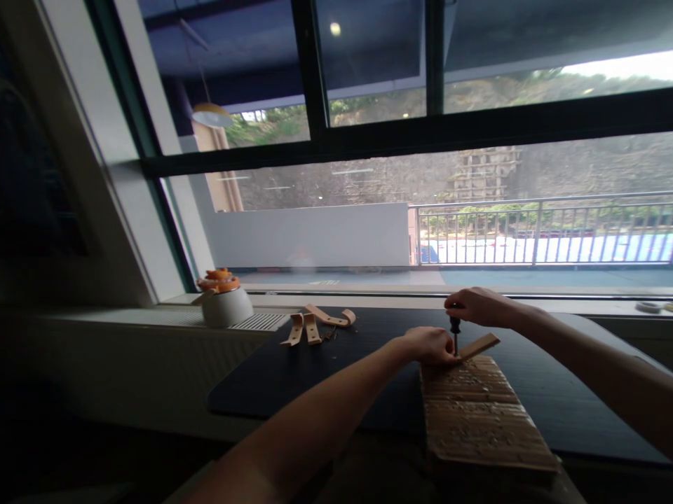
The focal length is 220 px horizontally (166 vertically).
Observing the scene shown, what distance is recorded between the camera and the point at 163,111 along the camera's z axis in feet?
3.16

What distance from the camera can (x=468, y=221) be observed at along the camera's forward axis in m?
2.76

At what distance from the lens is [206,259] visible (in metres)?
1.15

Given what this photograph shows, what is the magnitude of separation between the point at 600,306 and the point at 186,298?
1.49m

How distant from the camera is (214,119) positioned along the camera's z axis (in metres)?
2.10

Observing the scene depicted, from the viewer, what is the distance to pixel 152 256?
980 millimetres

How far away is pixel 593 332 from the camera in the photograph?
0.38 m

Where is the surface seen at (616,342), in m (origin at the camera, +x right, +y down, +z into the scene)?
(0.559, 0.242, 0.342)

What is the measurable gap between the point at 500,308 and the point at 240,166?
91.9 centimetres

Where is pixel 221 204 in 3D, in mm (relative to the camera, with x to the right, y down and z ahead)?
(-1835, -1052, 4042)

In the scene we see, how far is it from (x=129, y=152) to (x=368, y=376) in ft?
3.78

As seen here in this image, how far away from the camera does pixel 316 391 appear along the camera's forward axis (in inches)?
9.54

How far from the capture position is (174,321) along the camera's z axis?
0.81 meters

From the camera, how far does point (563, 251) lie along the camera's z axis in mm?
2486

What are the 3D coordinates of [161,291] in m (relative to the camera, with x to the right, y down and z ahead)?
(-0.657, 0.203, 0.991)
